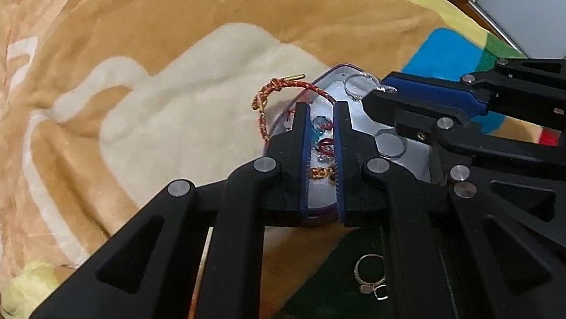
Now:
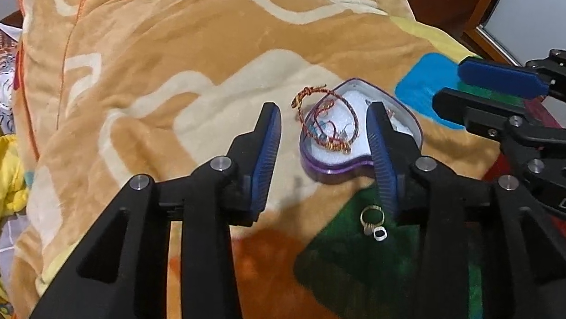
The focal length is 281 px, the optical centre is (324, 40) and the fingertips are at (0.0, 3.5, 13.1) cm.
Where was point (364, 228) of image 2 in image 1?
[361, 285]
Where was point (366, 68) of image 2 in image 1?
[358, 50]
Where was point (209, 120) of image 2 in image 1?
[141, 125]
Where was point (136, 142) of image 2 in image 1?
[55, 156]
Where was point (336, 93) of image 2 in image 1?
[317, 86]
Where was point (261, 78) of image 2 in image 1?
[213, 64]
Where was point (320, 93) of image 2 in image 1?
[295, 89]
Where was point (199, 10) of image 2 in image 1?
out of view
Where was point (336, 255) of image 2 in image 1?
out of view
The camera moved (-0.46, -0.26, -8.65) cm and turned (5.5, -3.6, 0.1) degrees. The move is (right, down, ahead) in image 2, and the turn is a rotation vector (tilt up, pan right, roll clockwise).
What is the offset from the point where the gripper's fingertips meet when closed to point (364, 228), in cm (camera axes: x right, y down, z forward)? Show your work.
Match in image 1: (361, 285)
Lens distortion: too large to triangulate
Depth by eye ≈ 18.0 cm
Right of the camera ≈ 3.1 cm
Down from the camera ≈ 14.5 cm
From the fingertips = (right, down, depth) - fingertips = (3.1, 14.5, 18.0) - (0.0, 3.5, 13.1) = (3.1, 11.0, 4.9) cm
Would closing now pinch that exact spot? no
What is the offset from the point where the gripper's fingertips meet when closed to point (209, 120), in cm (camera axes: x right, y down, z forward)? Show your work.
Match in image 1: (141, 125)
Lens distortion: too large to triangulate
Depth by eye ≈ 24.2 cm
Right of the camera ≈ -10.9 cm
Down from the camera ≈ 7.5 cm
From the fingertips = (right, down, depth) - fingertips = (-10.9, 7.5, 24.2) - (0.0, 3.5, 13.1) = (-10.9, 4.0, 11.1) cm
Would closing now pinch that exact spot? no
